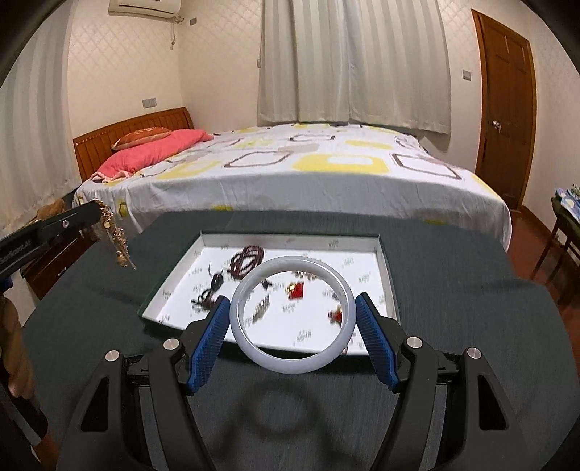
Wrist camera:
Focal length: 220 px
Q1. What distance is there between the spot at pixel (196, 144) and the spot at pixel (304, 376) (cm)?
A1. 167.3

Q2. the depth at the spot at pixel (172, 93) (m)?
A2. 1.603

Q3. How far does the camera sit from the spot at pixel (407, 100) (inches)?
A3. 50.8

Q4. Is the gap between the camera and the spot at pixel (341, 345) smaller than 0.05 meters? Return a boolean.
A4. False

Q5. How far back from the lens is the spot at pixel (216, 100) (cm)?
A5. 172.8

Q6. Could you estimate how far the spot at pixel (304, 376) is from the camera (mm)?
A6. 200

